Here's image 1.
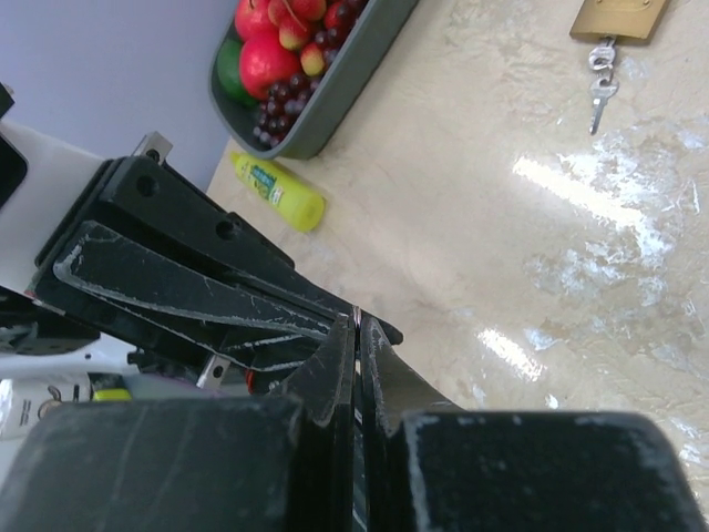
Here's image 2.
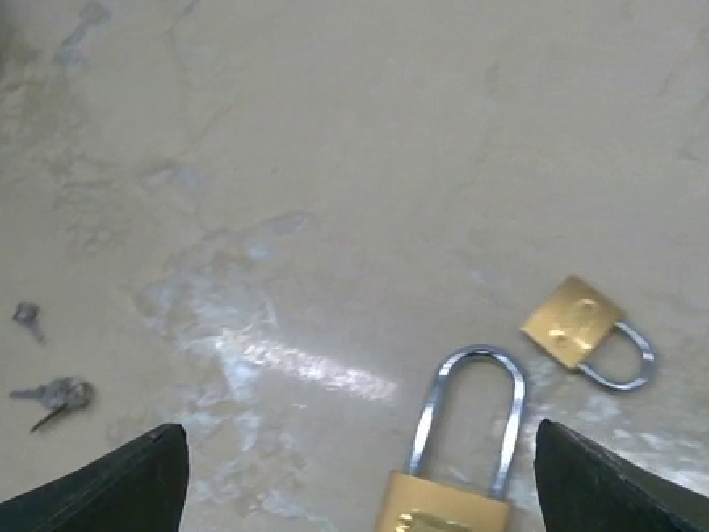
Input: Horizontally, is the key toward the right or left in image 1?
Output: Right
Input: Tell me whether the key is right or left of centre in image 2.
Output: Left
